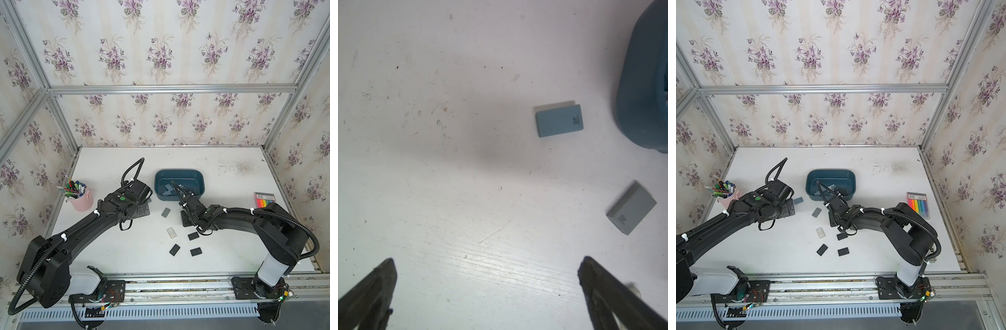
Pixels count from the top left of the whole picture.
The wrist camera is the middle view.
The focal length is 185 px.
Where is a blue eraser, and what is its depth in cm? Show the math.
Location: (559, 121)
Opposite edges: (536, 125), (581, 116)
Apparent span = √((581 − 536)² + (125 − 116)²) = 46 px
Physical span ≈ 4.6 cm
Depth = focal length × physical span ÷ apparent span = 185 × 4.6 ÷ 46 = 18.5 cm
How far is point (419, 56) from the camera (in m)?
0.20
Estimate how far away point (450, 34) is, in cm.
19.6
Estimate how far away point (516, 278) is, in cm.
19.6
